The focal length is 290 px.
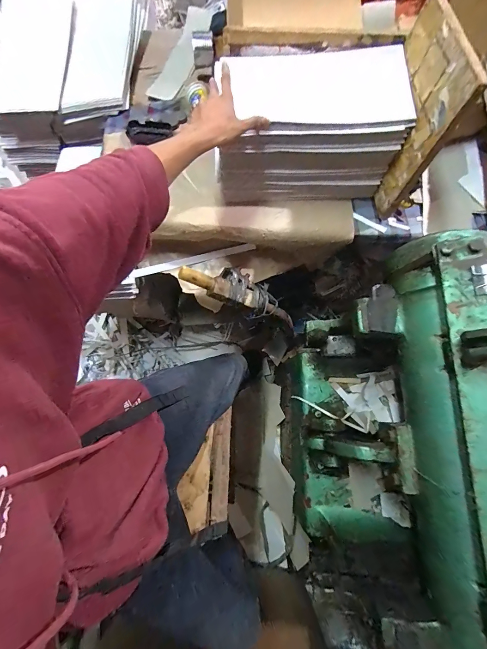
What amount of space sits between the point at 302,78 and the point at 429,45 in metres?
0.236

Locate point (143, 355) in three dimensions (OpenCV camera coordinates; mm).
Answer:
(-428, 132, 1241)

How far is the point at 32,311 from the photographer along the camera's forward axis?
0.821 feet

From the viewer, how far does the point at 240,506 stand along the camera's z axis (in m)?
1.149

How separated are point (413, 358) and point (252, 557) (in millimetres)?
1046

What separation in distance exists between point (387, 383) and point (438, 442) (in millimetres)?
349

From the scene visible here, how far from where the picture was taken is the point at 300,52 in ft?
1.920

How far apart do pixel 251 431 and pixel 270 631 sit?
610mm

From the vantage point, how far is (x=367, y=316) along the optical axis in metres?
0.606

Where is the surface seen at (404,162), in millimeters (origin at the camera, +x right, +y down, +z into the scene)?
(319, -321, 572)

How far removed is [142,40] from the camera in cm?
85.5

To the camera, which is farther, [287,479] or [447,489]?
[287,479]

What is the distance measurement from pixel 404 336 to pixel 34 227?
621mm

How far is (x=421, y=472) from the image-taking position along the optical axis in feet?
1.722

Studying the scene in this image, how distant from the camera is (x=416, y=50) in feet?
1.788

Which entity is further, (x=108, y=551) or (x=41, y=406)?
(x=108, y=551)

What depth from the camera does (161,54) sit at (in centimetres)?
85.8

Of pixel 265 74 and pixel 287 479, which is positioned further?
pixel 287 479

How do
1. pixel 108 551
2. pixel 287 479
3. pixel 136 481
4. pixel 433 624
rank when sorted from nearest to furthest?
pixel 108 551 → pixel 136 481 → pixel 433 624 → pixel 287 479

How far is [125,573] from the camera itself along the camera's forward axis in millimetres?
394

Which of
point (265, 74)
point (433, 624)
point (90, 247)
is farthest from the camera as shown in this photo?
point (265, 74)

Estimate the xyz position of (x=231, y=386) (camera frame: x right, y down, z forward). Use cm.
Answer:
(-2.9, 15.1, 70.7)

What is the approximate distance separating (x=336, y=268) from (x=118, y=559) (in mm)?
834
